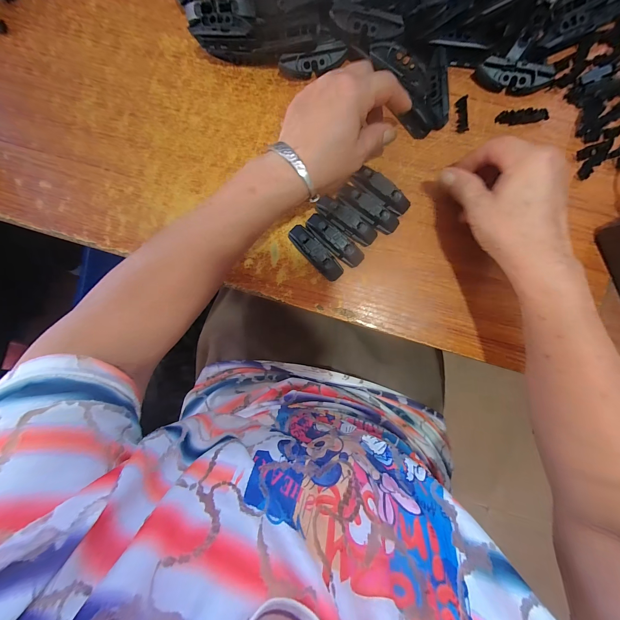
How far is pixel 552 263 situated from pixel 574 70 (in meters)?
0.24

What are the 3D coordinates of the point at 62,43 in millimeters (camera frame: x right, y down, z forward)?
(-289, -312, 319)

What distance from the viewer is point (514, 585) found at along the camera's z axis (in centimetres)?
16.0

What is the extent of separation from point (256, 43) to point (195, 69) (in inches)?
3.31

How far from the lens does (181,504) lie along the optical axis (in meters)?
0.17

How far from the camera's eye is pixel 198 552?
0.515ft

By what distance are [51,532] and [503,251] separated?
33.0 centimetres

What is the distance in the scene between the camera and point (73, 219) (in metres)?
0.32

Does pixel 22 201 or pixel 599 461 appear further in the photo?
pixel 22 201

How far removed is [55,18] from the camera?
318mm

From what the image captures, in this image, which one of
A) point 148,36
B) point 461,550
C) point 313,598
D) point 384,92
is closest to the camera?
point 313,598

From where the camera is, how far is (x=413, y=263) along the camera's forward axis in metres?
0.30

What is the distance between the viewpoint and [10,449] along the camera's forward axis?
141 millimetres

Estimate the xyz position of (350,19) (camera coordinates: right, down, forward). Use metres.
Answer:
(0.039, -0.275, 0.259)

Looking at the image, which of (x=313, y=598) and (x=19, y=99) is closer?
(x=313, y=598)

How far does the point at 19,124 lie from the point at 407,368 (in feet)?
1.92

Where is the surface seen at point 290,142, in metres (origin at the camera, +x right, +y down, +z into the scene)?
(-0.016, -0.135, 0.220)

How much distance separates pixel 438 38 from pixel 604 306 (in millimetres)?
331

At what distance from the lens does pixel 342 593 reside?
0.543 ft

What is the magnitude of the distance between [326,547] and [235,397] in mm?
226

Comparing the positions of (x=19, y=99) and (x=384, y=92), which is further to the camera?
(x=19, y=99)

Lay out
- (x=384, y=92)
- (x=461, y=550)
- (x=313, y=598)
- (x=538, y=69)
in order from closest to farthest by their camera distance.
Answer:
(x=313, y=598)
(x=461, y=550)
(x=384, y=92)
(x=538, y=69)

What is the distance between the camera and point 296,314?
1.385 feet
